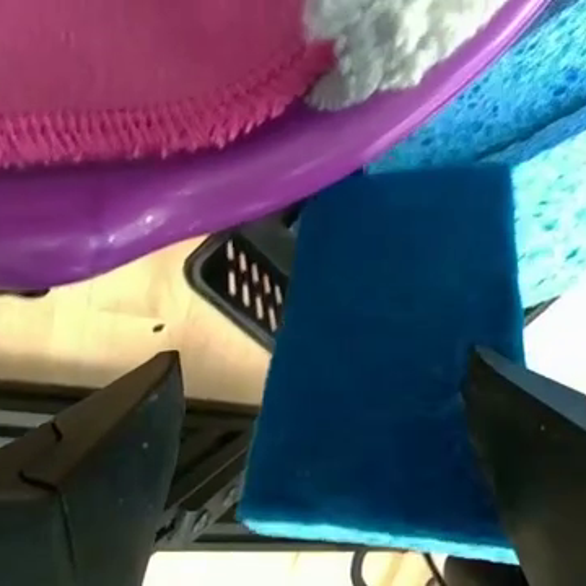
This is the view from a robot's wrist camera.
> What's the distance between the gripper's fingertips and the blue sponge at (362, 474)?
1.9 cm
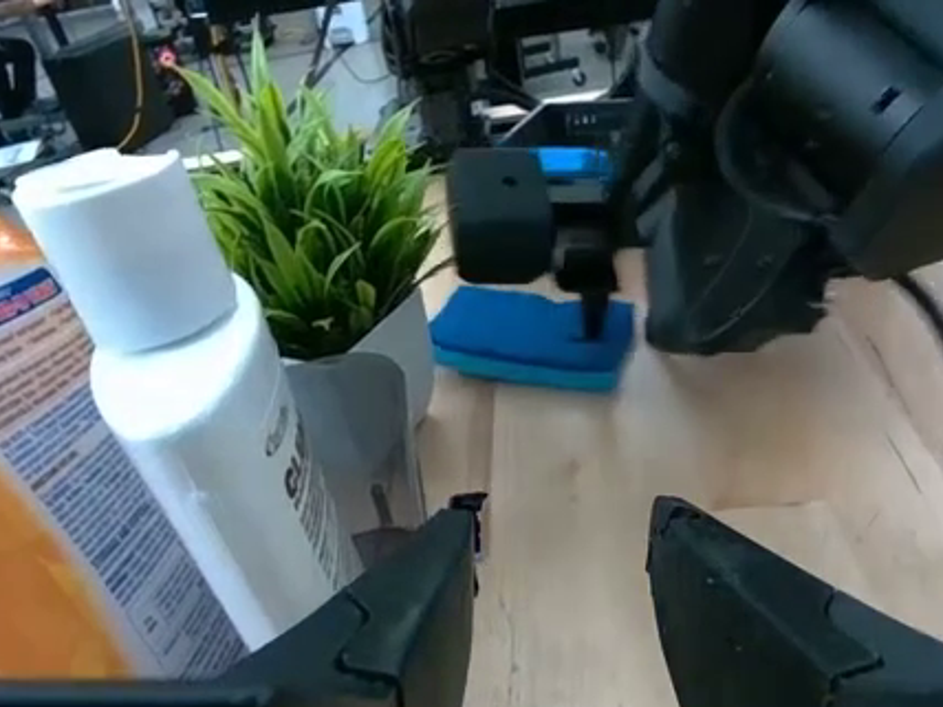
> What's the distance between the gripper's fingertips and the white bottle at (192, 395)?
6.4 cm
